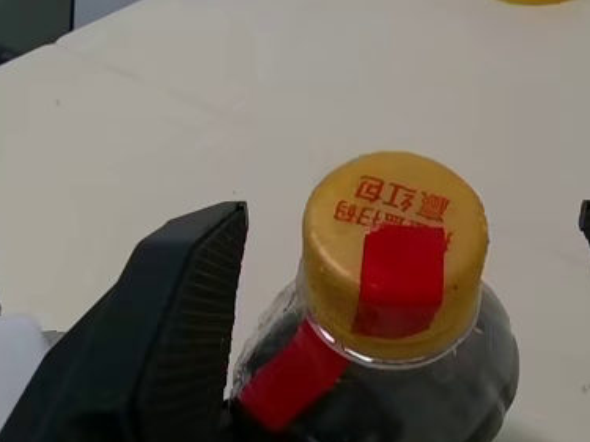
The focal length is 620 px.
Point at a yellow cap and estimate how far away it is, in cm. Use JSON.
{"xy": [381, 189], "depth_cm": 10.4}
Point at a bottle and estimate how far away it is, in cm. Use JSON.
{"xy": [378, 373], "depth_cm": 10.6}
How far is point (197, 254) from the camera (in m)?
0.077
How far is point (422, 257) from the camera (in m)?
0.095
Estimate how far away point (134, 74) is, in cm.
47.4
